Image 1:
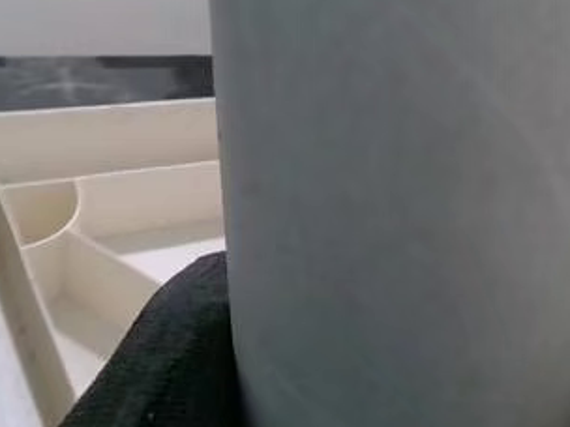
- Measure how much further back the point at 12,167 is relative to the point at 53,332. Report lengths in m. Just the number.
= 0.077
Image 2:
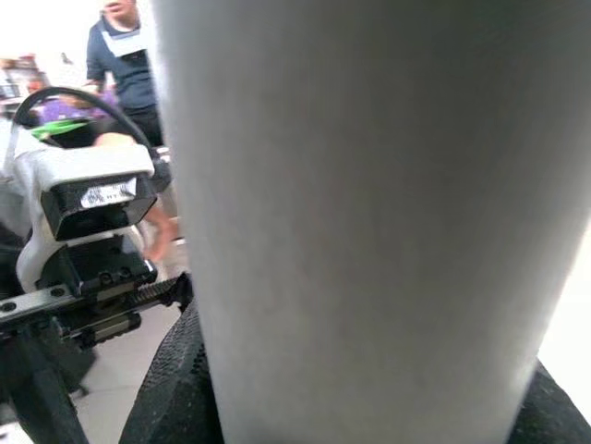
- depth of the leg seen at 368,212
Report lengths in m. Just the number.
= 0.047
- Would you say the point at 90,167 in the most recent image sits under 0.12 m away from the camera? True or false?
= false
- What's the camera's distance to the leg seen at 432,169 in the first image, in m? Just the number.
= 0.056
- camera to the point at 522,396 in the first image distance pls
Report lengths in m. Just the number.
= 0.063
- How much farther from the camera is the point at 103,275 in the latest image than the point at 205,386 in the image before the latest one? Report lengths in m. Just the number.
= 0.111
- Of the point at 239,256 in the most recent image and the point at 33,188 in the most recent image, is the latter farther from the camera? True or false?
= true
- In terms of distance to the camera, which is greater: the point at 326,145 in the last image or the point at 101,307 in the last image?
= point at 101,307 in the last image
